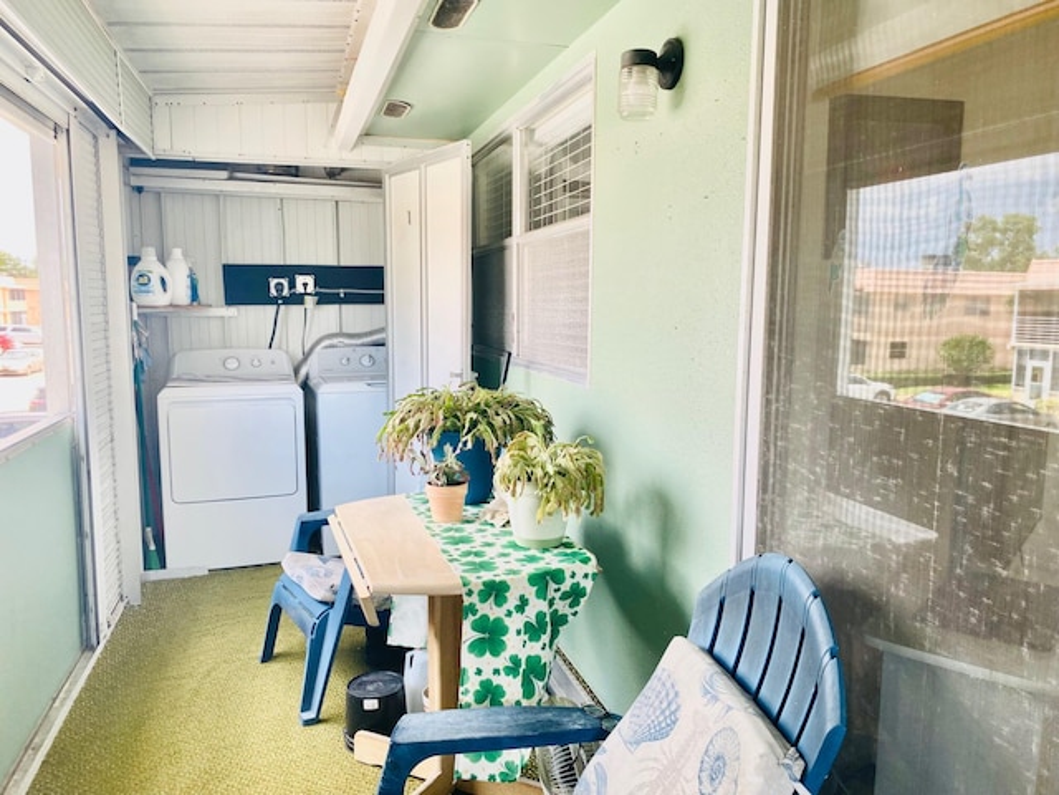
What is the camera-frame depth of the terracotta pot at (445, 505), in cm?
223.4
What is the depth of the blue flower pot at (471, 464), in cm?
241.2
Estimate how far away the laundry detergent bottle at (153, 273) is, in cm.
385.0
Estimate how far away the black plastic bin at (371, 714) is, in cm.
234.2
